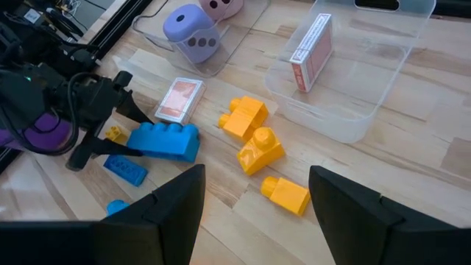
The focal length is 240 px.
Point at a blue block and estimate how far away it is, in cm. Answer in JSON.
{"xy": [167, 142], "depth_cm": 38.9}
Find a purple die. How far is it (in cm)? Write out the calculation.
Location: (190, 30)
Opposite edges: (178, 47), (208, 17)
Size in pixels = sqrt((208 - 178)^2 + (47 - 17)^2) = 42 px
True size ≈ 7.8 cm
Distance from the camera = focal length * true size / size in pixels = 240 * 7.8 / 42 = 44.6 cm
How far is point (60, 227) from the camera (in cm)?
3.5
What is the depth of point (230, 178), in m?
0.357
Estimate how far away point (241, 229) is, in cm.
32.0
